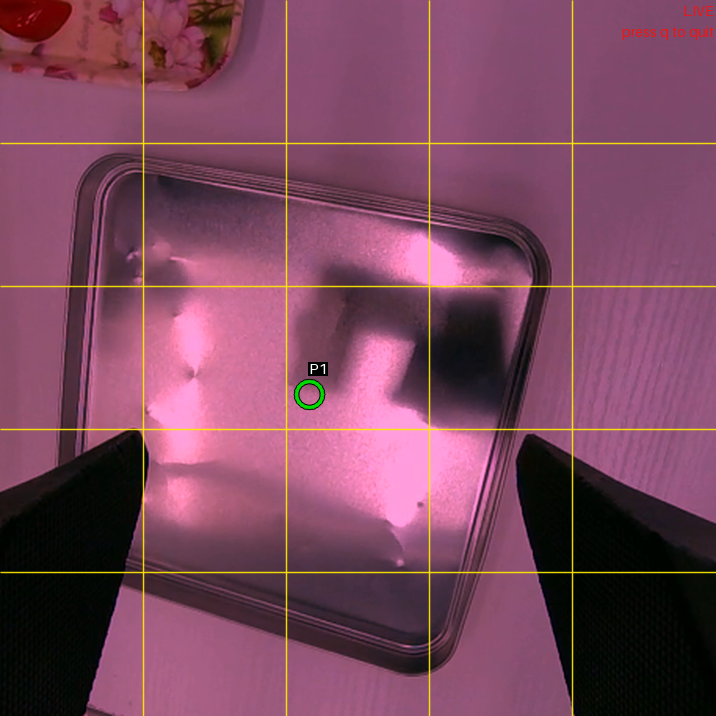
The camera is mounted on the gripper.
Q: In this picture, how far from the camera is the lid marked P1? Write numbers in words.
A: Two hundred forty-nine millimetres
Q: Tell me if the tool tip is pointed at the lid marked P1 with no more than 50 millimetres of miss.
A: No
